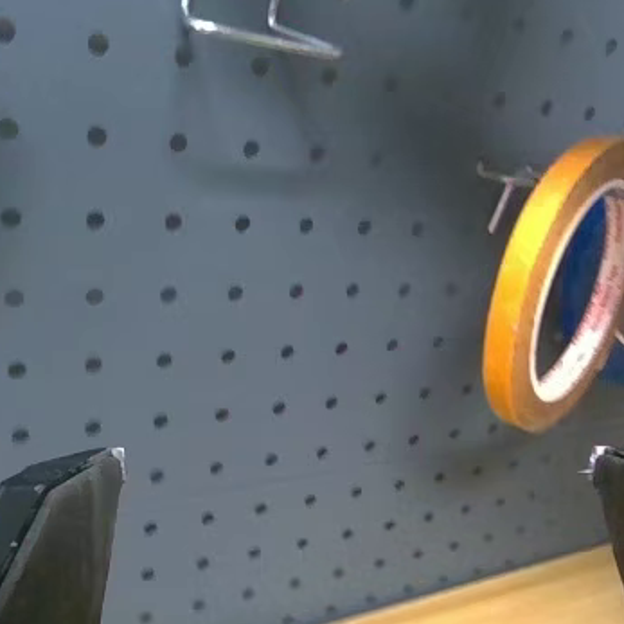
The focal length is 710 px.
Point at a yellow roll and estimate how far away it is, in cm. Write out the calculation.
Location: (525, 398)
Endpoints: (518, 425), (610, 137)
Apparent size = sqrt((610 - 518)^2 + (425 - 137)^2) = 302 px
Real size: about 9.6 cm
Depth = focal length * real size / apparent size = 710 * 9.6 / 302 = 22.6 cm
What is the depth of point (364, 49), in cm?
23.9
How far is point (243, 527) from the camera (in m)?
0.321
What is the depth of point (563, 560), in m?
0.428
